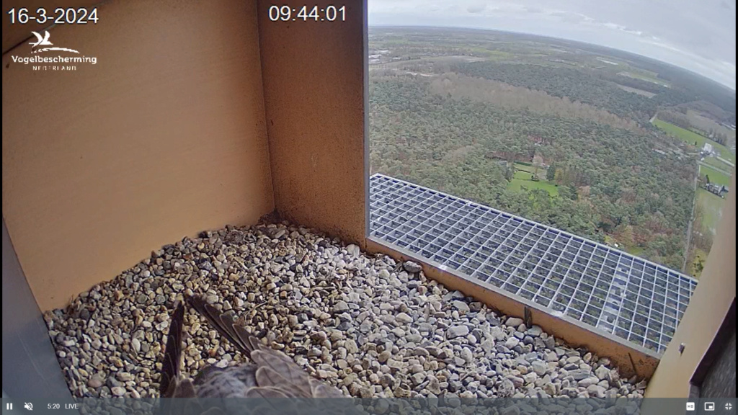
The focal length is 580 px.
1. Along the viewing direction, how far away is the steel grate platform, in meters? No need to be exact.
1.4
